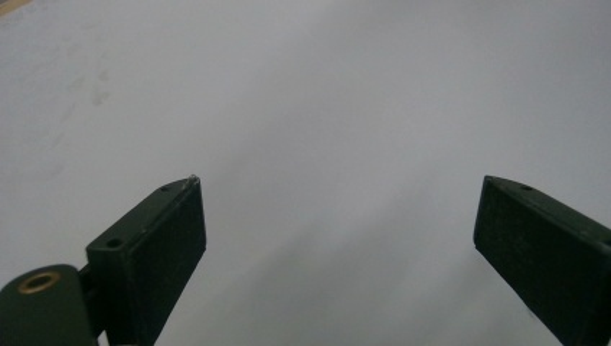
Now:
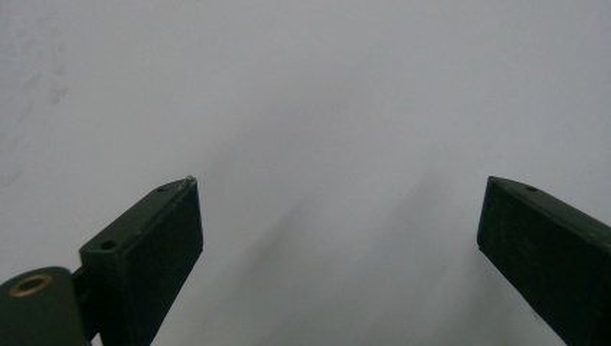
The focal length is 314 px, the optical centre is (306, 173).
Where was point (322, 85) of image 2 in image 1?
[355, 109]
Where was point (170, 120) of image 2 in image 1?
[208, 130]
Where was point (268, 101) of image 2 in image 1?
[303, 119]
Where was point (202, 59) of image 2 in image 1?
[240, 75]
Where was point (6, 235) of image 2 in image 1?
[44, 227]
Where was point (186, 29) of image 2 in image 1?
[226, 46]
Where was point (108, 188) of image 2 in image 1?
[145, 189]
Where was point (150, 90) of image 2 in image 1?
[189, 100]
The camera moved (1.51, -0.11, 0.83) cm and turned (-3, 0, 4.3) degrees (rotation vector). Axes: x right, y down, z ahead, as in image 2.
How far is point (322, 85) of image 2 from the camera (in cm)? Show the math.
In image 1: (355, 109)
Lens distortion: small
Without the rotation = (355, 109) rotated by (3, 0, -4.3) degrees = (350, 88)
Disparity in x = 350 - 322 = 28 px
Pixels from centre = 350 - 306 = 44 px
Depth = (focal length · move right - pixels from centre · move ahead) / disparity = (314 · 1.51 - 44 · 0.83) / 28 = (474.14 - 36.52) / 28 = 437.62 / 28 = 15.6 cm
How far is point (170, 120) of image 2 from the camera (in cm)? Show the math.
In image 1: (208, 130)
Lens distortion: small
Without the rotation = (208, 130) rotated by (3, 0, -4.3) degrees = (204, 121)
Disparity in x = 204 - 170 = 34 px
Pixels from centre = 204 - 306 = -102 px
Depth = (focal length · move right - pixels from centre · move ahead) / disparity = (314 · 1.51 - (-102) · 0.83) / 34 = (474.14 - (-84.66)) / 34 = 558.8 / 34 = 16.4 cm
